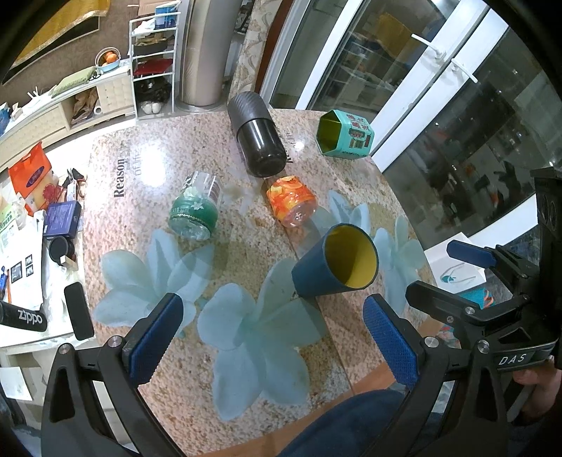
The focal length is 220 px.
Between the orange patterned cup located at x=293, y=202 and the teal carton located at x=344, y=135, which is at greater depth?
the teal carton
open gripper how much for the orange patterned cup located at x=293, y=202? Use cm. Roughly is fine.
about 7 centimetres
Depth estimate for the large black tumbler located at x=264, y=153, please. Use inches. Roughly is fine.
about 13 inches
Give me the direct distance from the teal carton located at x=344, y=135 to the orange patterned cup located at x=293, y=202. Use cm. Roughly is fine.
about 20 centimetres
